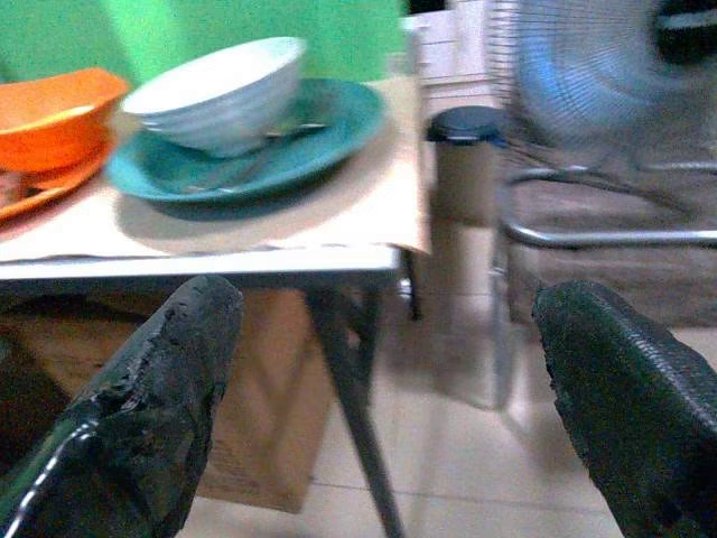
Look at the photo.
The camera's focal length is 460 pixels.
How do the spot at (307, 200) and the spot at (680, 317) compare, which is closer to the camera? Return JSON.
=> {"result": "spot at (307, 200)"}
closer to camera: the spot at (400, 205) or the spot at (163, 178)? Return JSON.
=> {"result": "spot at (400, 205)"}
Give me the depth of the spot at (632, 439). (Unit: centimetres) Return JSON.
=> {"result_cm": 6.7}
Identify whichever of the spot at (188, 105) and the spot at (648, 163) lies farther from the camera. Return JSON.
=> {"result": "spot at (648, 163)"}
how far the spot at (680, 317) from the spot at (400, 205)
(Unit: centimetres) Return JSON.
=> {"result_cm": 53.2}
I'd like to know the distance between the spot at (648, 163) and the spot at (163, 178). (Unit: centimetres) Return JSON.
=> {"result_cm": 73.6}
